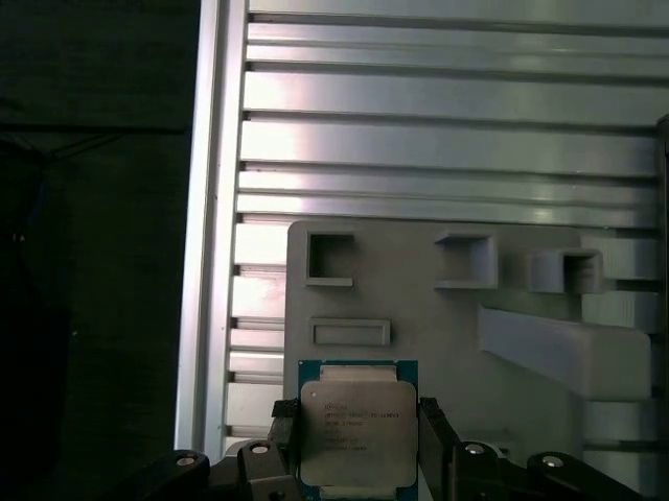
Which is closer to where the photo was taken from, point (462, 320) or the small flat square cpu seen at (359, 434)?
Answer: the small flat square cpu seen at (359, 434)
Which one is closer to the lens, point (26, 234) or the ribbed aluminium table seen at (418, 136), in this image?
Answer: the ribbed aluminium table seen at (418, 136)
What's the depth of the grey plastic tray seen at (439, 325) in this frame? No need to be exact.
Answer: roughly 30 centimetres
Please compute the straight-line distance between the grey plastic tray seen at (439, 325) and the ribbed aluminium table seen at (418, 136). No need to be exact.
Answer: roughly 14 centimetres
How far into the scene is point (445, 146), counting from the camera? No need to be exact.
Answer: roughly 32 centimetres
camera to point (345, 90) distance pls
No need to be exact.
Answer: roughly 32 centimetres
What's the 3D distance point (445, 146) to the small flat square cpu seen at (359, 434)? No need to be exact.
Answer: roughly 24 centimetres
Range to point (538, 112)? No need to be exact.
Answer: roughly 32 centimetres
